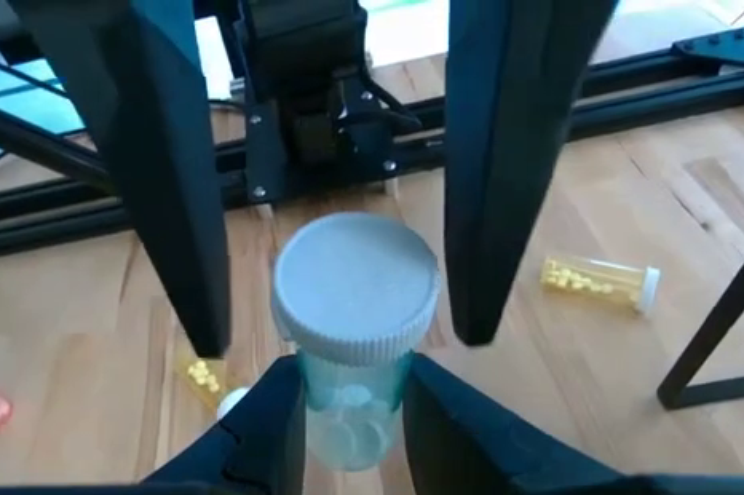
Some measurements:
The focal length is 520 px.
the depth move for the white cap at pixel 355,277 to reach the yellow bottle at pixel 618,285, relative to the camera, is farther
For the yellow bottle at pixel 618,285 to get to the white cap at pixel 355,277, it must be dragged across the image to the left.
